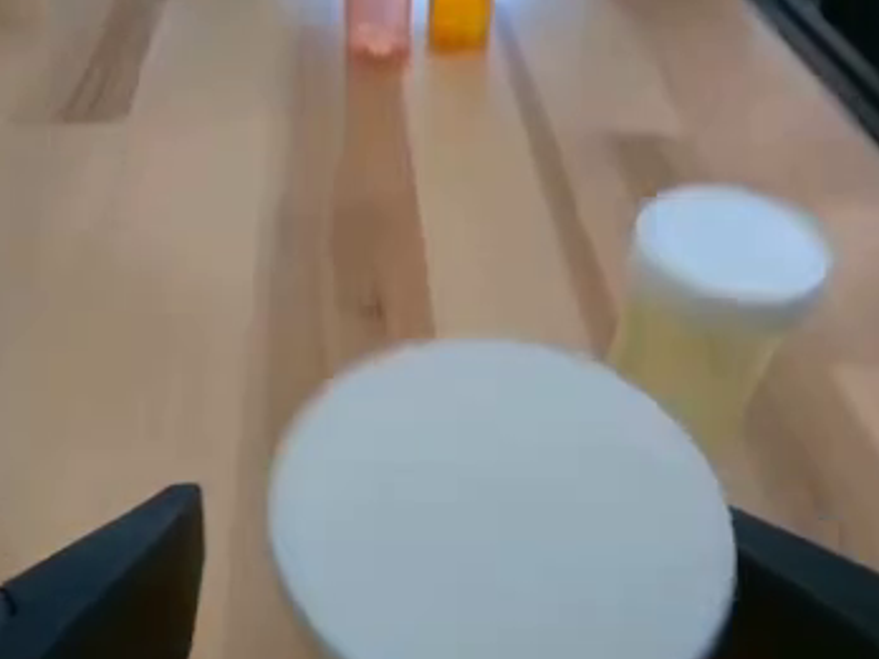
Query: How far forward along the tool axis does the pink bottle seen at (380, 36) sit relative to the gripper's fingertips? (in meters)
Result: 0.21 meters or so.
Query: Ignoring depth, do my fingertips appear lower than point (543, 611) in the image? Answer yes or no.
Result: No.
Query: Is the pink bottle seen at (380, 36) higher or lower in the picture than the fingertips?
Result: The pink bottle seen at (380, 36) is higher in the picture.
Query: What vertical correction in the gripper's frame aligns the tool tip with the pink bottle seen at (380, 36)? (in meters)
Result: The up/down offset of the pink bottle seen at (380, 36) from the tool axis, in the gripper frame, is 0.07 meters up.
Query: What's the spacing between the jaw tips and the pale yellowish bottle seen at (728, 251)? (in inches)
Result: Around 2 inches to the pale yellowish bottle seen at (728, 251).
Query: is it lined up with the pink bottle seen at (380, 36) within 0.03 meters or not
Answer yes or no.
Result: No.
